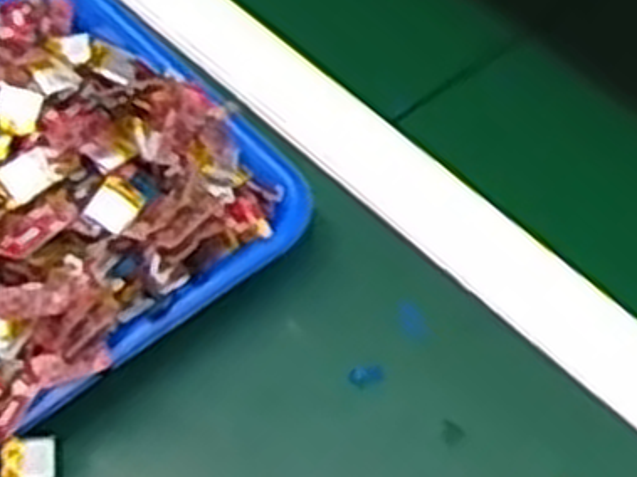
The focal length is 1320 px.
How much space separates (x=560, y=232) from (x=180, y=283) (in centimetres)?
17.9

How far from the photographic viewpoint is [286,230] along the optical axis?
575mm

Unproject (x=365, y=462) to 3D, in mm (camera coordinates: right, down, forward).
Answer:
(20, 94, 556)

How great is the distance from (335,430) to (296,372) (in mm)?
32

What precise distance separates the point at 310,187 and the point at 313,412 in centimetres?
10.2

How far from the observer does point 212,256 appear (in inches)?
22.14

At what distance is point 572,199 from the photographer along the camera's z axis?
0.613 metres

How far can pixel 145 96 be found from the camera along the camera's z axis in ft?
1.962

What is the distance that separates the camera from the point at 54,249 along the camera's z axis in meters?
0.563

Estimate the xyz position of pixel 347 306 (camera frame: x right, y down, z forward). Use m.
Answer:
(0.013, 0.030, 0.591)

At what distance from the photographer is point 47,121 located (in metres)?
0.591

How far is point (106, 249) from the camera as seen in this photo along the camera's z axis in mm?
558

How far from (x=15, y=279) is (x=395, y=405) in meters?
0.166

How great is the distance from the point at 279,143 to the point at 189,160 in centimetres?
4.7

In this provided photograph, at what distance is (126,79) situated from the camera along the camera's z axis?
622 millimetres

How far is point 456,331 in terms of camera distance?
0.572 metres

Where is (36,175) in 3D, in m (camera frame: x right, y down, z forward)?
(-0.120, -0.027, 0.580)
